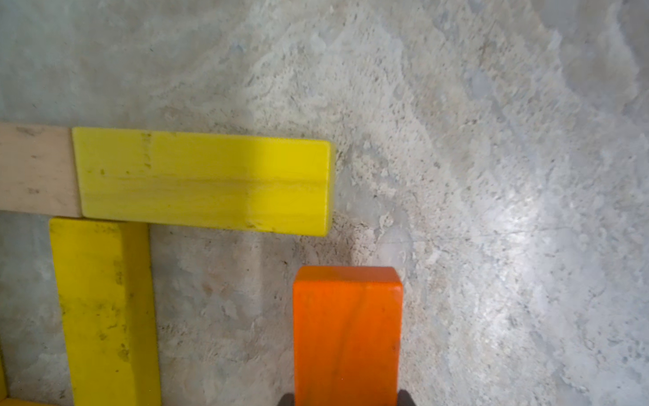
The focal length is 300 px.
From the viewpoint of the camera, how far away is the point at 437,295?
10.8 centimetres

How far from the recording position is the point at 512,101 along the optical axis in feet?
0.32

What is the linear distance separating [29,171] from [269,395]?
0.12 m

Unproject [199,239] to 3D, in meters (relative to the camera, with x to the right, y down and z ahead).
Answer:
(-0.048, 0.014, 0.119)

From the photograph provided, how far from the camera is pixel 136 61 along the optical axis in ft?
0.37

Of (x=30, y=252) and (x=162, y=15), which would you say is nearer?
(x=162, y=15)

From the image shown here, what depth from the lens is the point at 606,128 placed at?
9.4cm

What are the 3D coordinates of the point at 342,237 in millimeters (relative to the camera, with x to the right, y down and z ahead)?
(7, 13, 111)

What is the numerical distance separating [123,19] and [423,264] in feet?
0.43

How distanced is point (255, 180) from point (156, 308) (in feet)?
0.23

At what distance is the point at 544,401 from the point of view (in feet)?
0.35

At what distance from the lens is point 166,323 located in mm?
126

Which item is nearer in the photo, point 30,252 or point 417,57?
point 417,57

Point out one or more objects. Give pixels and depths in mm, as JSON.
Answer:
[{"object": "yellow block", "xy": [202, 181], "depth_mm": 105}]

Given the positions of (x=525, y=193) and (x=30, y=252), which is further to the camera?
(x=30, y=252)

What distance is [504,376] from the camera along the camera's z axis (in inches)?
4.23

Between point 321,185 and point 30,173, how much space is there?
0.337ft

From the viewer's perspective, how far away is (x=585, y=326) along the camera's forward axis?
101 mm
